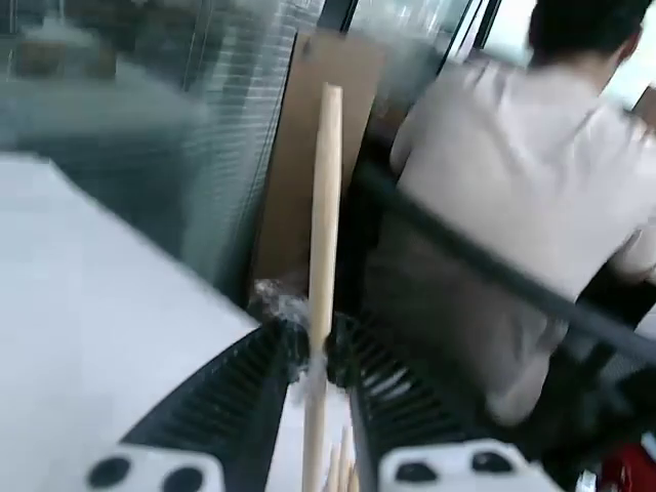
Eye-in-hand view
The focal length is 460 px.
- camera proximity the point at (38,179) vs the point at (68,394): The point at (68,394).
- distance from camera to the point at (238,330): 52.1 cm.
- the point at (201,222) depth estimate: 99.0 cm.
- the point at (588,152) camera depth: 61.0 cm.
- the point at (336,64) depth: 101.0 cm.
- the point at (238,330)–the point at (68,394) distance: 17.6 cm.
